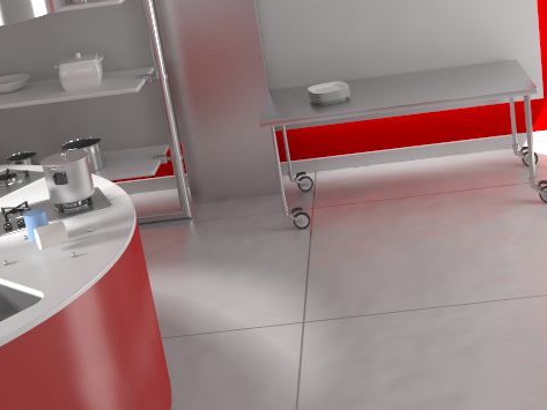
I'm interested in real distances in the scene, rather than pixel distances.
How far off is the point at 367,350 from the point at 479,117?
2685mm

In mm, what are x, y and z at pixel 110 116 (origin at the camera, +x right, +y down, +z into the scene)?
(-1033, -568, 6563)

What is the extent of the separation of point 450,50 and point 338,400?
285 cm

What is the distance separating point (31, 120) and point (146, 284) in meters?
2.95

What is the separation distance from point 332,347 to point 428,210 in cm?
161

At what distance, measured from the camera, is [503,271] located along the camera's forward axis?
5030 millimetres

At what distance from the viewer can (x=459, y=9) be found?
6.17 m

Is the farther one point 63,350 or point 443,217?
point 443,217

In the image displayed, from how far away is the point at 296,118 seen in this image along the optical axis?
569 cm

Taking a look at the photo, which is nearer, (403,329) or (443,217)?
(403,329)

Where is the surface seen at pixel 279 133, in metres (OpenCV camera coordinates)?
(0.04, -0.48, 6.84)

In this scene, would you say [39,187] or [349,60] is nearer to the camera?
[39,187]

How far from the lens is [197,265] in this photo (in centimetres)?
571

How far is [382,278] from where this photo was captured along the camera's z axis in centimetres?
517

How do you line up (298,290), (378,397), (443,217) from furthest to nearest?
(443,217)
(298,290)
(378,397)

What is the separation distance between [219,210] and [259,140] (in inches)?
20.1

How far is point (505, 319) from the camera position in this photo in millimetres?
4578

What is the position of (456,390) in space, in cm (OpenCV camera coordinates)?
(73, 74, 410)

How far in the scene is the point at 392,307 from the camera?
4.86 m

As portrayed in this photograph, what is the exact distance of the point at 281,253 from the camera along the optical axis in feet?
18.6

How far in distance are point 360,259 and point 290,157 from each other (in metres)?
1.61

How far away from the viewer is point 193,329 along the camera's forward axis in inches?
196

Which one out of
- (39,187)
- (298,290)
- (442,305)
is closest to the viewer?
(39,187)
